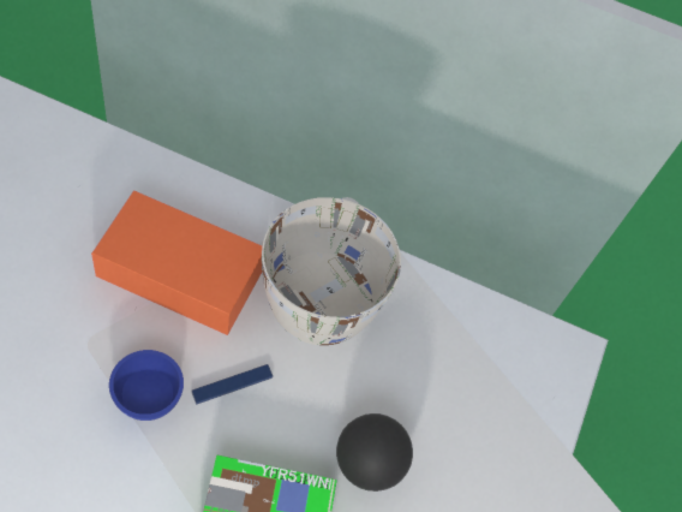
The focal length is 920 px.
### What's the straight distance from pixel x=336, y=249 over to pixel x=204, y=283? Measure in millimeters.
147

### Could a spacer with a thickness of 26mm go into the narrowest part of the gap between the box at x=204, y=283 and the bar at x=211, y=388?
Yes

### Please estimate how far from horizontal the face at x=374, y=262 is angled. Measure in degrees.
79

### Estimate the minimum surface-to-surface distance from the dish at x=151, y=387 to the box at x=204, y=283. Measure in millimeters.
54

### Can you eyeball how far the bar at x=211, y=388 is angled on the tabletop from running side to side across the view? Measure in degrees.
24

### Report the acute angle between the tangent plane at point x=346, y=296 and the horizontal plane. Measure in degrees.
0

